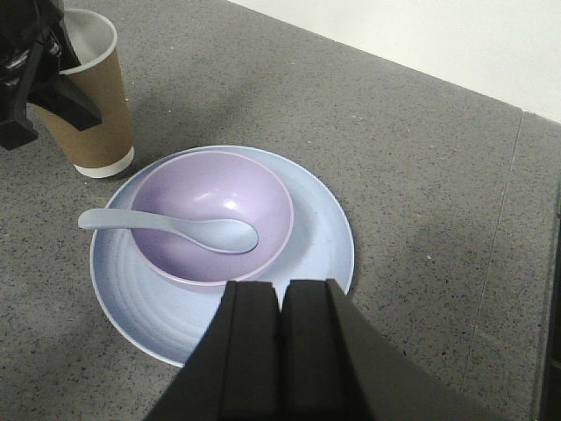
How far away from the viewer does the surface at column 271, row 43 sit? It's roughly 62.7cm from the lens.
So is the surface at column 521, row 257 further from the camera than 70cm, would you say? Nope.
What's the additional depth of the surface at column 315, row 32 compared with the surface at column 168, row 266? 29.0cm behind.
I need the actual distance from the surface at column 495, row 109 to the surface at column 521, row 257, not the on-screen one. It comes to 23.3cm.
